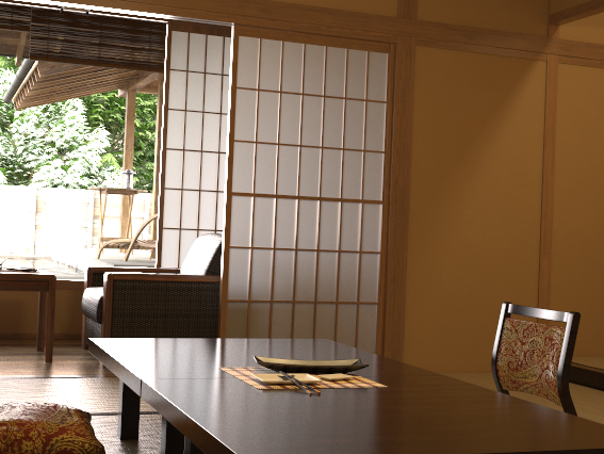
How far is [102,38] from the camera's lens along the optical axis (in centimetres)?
665

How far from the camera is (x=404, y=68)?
5559 millimetres

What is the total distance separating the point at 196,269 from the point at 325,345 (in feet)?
7.26

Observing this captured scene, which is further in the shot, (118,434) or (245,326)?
(245,326)

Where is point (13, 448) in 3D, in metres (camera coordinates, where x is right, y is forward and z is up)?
(-0.88, 2.86, -0.67)

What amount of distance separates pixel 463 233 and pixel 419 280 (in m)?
0.41

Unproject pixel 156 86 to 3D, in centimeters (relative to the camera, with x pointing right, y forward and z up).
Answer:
(-176, 1133, 169)

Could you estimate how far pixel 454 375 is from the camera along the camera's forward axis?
559 centimetres

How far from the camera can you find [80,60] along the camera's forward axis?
6596mm

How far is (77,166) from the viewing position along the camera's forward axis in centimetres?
1741

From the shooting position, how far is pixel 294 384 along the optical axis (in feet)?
8.97

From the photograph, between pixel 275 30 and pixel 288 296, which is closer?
pixel 275 30

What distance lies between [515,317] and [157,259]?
253cm

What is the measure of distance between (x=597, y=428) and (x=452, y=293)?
3413mm

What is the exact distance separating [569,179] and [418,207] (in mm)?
1086

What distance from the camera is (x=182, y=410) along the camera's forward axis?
2266 mm

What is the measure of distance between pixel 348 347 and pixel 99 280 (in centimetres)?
275

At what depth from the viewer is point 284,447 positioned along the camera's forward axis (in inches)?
76.2

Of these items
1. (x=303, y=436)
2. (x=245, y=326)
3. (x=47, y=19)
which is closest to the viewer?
(x=303, y=436)

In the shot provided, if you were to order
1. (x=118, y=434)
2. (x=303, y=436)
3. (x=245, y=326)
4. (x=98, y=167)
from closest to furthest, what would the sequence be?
1. (x=303, y=436)
2. (x=118, y=434)
3. (x=245, y=326)
4. (x=98, y=167)

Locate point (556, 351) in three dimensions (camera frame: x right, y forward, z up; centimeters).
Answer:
(97, 363, -47)

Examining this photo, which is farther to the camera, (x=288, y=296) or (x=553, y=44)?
(x=288, y=296)

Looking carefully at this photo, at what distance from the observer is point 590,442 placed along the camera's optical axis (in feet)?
6.97
